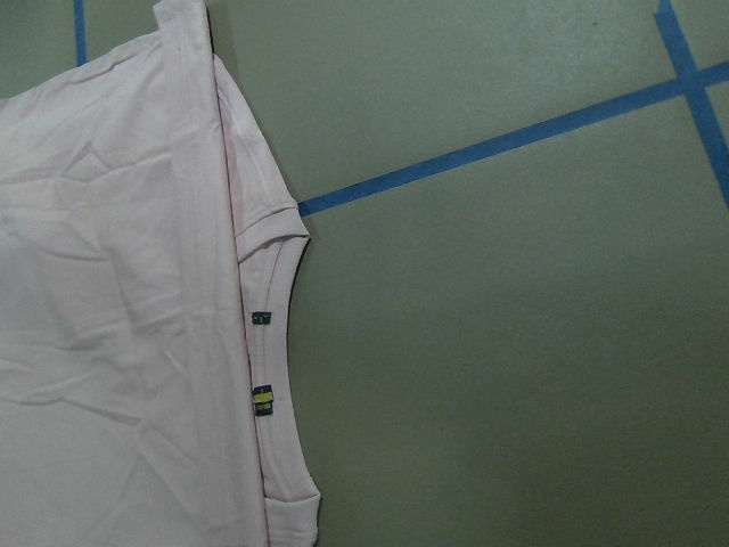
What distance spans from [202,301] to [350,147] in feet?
0.457

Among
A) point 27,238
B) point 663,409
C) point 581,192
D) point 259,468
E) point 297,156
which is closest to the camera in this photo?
point 663,409

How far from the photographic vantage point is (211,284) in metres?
0.347

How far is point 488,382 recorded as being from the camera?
0.930ft

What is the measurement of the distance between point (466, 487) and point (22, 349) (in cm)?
33.5

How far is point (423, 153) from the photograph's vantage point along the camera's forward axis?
0.319 metres

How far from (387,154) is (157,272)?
0.584 ft

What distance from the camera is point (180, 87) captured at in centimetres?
38.9

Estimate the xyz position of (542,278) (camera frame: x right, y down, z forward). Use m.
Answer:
(0.095, 0.004, 0.284)

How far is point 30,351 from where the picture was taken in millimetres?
390

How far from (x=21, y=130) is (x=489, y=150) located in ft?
1.269

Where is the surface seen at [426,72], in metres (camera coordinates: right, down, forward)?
(0.038, -0.124, 0.328)

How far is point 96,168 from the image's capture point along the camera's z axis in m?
0.403

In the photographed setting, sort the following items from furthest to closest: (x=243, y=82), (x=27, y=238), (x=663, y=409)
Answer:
(x=27, y=238), (x=243, y=82), (x=663, y=409)

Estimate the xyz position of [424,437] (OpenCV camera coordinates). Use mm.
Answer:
(32, 91, 289)

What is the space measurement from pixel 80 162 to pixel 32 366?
0.158 metres

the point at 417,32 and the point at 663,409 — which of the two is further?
the point at 417,32

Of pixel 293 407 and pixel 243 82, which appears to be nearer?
pixel 293 407

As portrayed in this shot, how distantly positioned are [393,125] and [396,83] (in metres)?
0.029

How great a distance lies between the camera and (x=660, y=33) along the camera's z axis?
0.286m

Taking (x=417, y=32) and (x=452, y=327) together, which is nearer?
(x=452, y=327)

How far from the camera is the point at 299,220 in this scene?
334 mm

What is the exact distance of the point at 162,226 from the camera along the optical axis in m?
0.371
